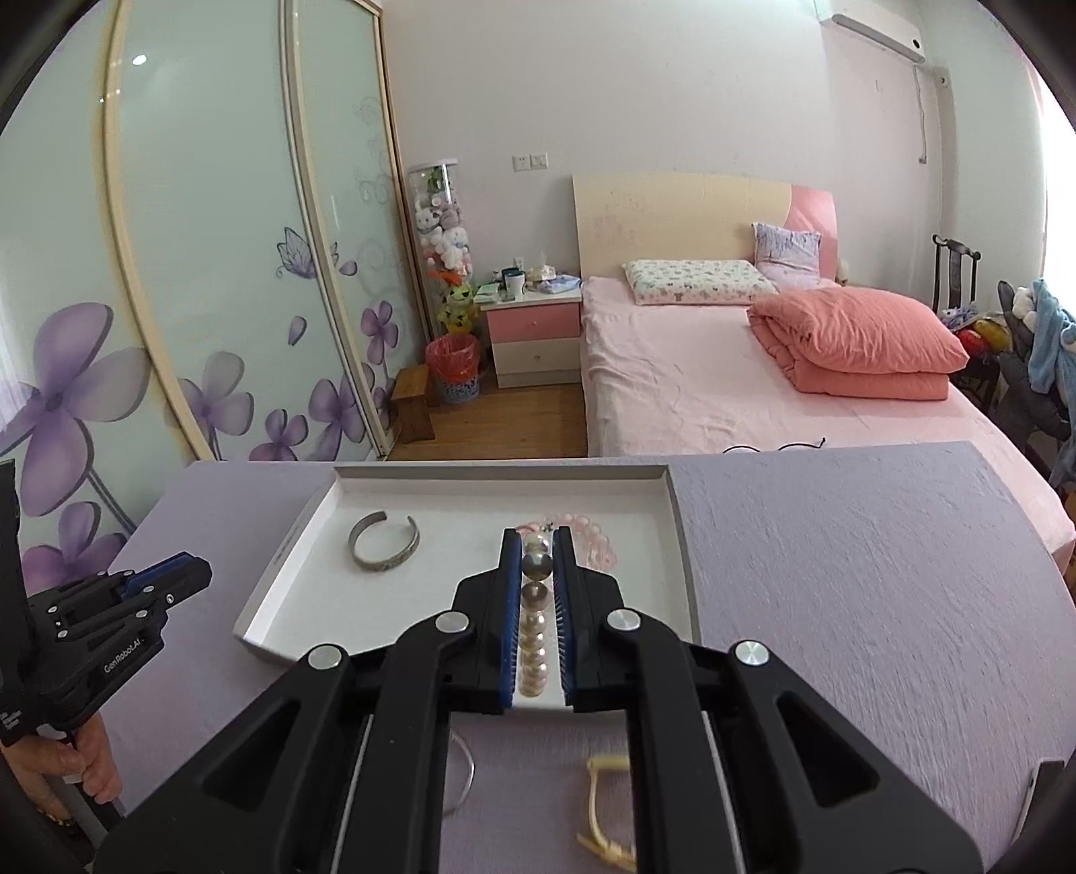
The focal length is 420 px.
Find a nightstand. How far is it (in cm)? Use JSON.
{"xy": [532, 329], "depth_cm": 189.3}
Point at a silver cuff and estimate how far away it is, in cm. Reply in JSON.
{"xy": [364, 523], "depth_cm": 35.2}
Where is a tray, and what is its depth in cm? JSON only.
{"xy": [311, 596], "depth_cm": 29.3}
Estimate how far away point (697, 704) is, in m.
0.050
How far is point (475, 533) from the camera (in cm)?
34.0
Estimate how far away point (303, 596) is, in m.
0.292
